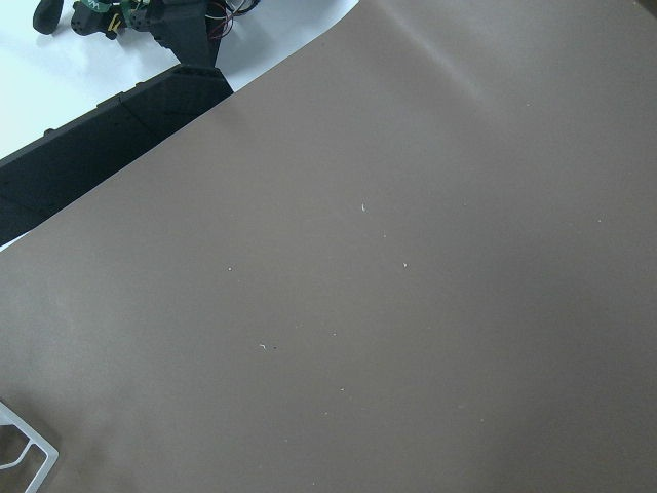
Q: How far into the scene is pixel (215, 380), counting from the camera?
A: That's 45.0 cm.
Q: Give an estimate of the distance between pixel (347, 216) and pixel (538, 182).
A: 18.2 cm
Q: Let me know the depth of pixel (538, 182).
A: 44.6 cm or so.
